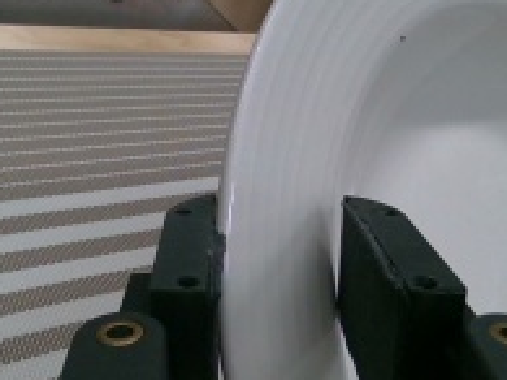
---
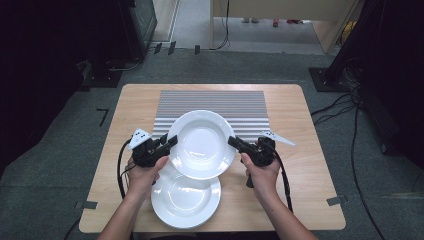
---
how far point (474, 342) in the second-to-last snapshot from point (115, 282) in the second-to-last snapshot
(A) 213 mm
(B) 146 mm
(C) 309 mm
A
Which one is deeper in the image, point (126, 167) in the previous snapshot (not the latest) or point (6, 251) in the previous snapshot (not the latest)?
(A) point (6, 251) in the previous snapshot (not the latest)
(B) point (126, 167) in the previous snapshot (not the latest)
B
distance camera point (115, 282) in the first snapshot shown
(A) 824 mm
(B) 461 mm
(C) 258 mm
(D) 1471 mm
C
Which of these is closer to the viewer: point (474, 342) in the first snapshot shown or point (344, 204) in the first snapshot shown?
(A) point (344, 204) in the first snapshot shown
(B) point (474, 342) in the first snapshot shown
B
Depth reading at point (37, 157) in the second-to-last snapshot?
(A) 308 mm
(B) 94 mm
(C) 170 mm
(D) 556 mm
A
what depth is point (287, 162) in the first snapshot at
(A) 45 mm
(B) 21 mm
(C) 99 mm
C
